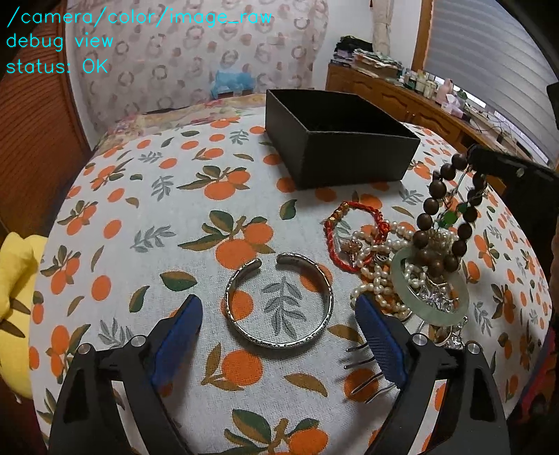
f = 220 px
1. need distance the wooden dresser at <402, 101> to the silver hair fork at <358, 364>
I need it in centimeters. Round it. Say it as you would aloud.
One hundred sixty-seven centimetres
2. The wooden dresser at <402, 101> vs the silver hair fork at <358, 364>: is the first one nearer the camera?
No
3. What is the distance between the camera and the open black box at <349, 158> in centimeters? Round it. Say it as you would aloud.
Sixteen centimetres
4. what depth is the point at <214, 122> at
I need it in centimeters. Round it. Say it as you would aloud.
Twenty-six centimetres
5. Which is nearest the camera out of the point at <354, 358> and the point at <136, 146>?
The point at <354, 358>
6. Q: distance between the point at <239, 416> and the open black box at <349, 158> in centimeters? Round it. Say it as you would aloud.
Twenty centimetres
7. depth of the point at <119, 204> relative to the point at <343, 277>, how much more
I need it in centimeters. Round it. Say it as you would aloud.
Three centimetres
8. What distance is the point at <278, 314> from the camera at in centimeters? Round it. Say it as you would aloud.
Twelve centimetres
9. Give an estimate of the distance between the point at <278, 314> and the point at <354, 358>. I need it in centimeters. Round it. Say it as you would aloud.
Five centimetres
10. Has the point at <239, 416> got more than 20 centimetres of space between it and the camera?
No
